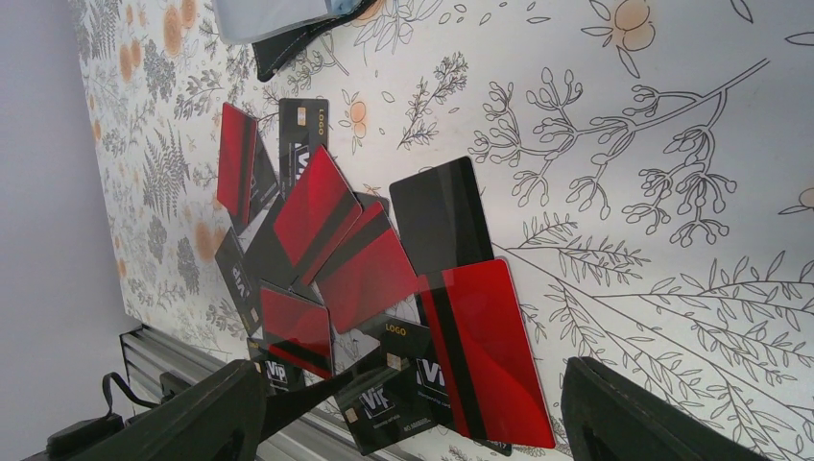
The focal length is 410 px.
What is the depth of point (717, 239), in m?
0.129
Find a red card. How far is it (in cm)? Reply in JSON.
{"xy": [366, 278], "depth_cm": 24.4}
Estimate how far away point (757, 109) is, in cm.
11.8
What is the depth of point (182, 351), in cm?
49.1
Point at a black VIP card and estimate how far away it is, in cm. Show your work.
Position in the image: (241, 283)
Edge pixels: (223, 240), (258, 326)
Size in the image = √((258 − 223)² + (326 − 240)²) = 93 px
Actual size ≈ 8.5 cm
Depth = focal length × actual size / size in the image = 410 × 8.5 / 93 = 37.5 cm
